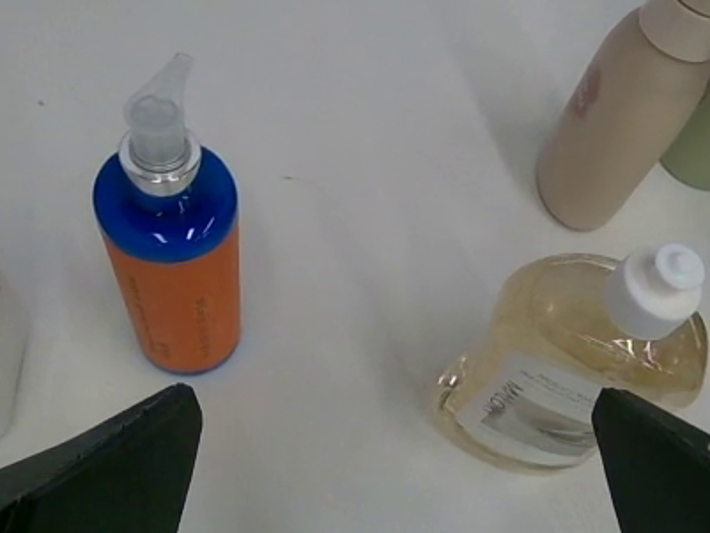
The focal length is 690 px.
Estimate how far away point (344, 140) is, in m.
0.466
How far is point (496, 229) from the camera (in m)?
0.460
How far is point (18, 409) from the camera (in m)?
0.349
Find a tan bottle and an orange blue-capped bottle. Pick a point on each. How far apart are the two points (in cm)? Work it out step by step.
Tan bottle: at (640, 91), depth ≈ 37.2 cm
Orange blue-capped bottle: at (163, 188), depth ≈ 24.8 cm
Offset across the image ≈ 22.7 cm
Depth offset = 37.2 - 24.8 = 12.4 cm
Total distance = √(offset across the image² + depth offset²) = √(22.7² + 12.4²) = 25.9 cm
